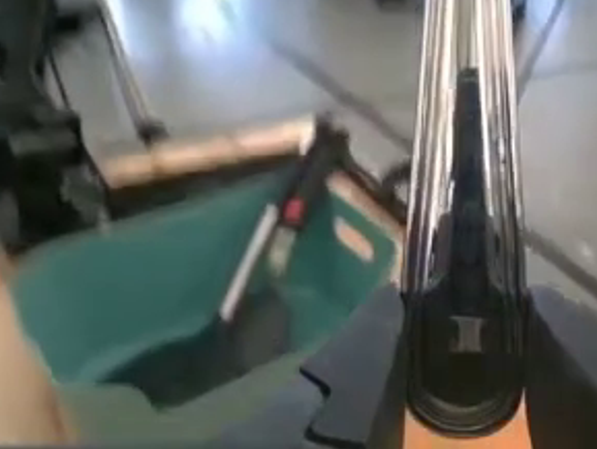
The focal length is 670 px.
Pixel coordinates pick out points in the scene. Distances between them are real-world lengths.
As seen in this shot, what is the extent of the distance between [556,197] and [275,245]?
6.667ft

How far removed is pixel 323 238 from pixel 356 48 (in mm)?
3334

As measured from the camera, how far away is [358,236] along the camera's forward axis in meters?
0.61

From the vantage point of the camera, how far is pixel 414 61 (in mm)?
3626

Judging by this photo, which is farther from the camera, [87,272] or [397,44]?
[397,44]

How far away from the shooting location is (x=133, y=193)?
863 millimetres

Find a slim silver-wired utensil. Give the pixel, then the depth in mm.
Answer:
(463,71), 103 mm

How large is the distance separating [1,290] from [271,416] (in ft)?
2.39

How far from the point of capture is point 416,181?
0.362 feet

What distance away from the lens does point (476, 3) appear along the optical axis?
101mm

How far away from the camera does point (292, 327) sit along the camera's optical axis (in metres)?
0.61

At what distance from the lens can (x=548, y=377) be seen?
0.09 m

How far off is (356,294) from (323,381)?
0.54 m

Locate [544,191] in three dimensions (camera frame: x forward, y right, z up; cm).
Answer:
(242.6, 93.1, 12.4)

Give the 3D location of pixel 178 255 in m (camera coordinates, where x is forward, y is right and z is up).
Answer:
(0.619, -0.102, -0.027)

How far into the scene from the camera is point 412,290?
0.11m

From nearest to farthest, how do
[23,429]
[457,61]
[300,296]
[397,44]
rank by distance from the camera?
[457,61] → [23,429] → [300,296] → [397,44]

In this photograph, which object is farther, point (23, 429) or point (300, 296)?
point (300, 296)
